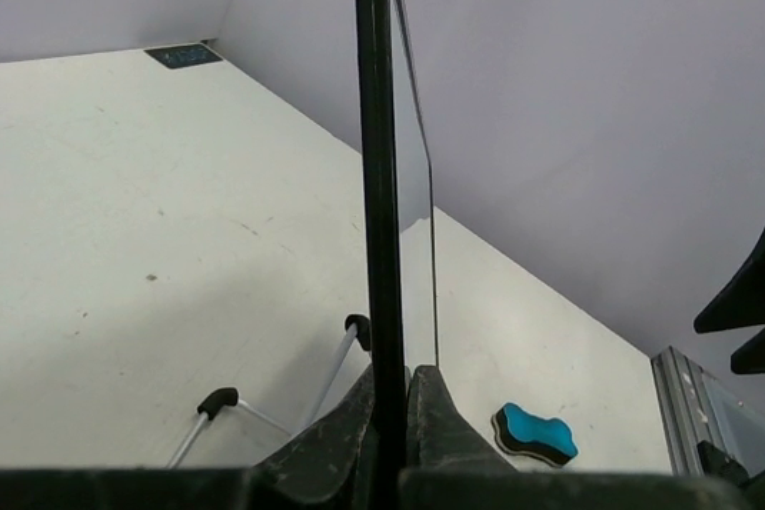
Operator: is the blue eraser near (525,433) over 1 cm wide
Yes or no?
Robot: Yes.
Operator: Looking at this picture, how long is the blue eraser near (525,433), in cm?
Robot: 7.4 cm.
